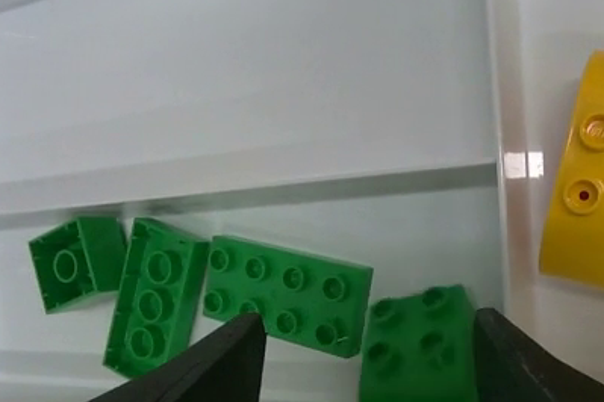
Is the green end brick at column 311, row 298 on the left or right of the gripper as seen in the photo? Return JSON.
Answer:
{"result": "left"}
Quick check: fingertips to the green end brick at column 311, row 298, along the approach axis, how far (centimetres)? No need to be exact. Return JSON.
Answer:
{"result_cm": 4}
